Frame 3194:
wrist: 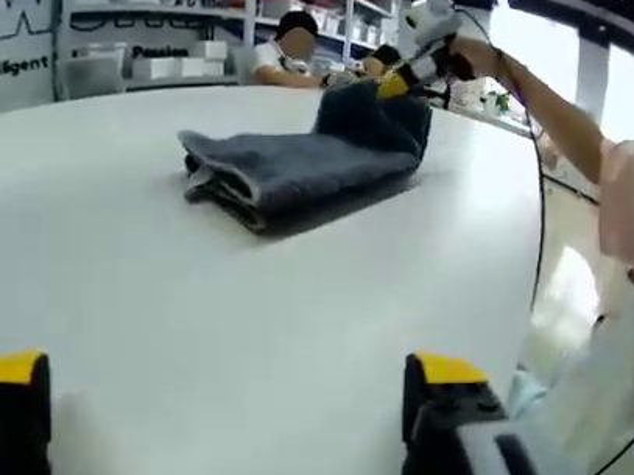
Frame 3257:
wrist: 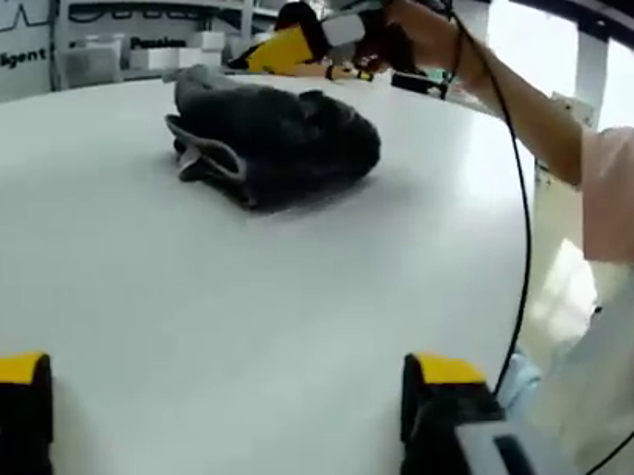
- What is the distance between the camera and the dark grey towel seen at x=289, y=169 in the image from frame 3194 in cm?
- 28.7 centimeters.
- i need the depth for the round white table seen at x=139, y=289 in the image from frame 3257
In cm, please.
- 15.6 centimeters.
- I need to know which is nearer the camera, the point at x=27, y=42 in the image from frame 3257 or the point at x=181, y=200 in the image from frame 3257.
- The point at x=181, y=200 in the image from frame 3257 is closest.
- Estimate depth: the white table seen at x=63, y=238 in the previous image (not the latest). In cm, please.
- About 19.2 centimeters.
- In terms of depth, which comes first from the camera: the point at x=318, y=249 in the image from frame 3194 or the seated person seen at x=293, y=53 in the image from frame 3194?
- It's the point at x=318, y=249 in the image from frame 3194.
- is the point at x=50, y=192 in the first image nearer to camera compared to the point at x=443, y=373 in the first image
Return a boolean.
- false
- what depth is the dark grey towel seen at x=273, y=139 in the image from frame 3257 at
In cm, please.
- I'd estimate 23.3 centimeters.
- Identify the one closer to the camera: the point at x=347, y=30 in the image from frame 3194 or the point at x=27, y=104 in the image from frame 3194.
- The point at x=27, y=104 in the image from frame 3194 is the nearer one.
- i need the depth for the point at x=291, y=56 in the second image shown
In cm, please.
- Close to 19.5 centimeters.
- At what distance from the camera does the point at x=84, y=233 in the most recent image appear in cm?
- It's about 18.4 centimeters away.
